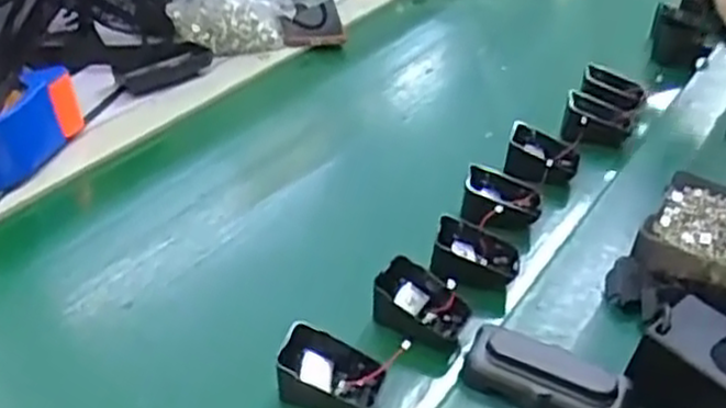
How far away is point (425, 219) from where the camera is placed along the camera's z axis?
1068 millimetres

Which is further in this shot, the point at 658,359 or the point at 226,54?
the point at 226,54

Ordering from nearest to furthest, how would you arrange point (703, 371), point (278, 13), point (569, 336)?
1. point (703, 371)
2. point (569, 336)
3. point (278, 13)

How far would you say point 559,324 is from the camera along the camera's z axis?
594mm

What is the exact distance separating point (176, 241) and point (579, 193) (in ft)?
1.220

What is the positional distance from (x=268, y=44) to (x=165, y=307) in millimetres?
382

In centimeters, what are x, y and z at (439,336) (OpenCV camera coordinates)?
(5.4, 9.4, 57.2)

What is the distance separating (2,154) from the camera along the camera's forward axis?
0.699 m

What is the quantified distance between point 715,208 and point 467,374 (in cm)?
28.3

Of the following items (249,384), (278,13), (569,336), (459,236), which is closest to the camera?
(569,336)

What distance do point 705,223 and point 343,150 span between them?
1.579 ft

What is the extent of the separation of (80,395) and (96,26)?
0.479 m

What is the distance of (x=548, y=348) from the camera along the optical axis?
0.544 metres

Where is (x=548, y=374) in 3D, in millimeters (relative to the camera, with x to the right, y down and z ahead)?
(117, 108, 513)

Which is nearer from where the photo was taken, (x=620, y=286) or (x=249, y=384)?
(x=620, y=286)

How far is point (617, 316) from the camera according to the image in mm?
602

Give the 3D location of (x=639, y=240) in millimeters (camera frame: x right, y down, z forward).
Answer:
(211, 28, 620)

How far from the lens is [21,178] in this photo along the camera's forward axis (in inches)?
28.41

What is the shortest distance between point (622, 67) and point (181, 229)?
59.88 inches

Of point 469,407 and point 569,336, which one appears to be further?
point 569,336

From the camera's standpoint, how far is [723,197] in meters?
0.681

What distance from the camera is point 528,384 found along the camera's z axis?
20.36 inches

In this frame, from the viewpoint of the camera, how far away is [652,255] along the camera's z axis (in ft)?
2.018
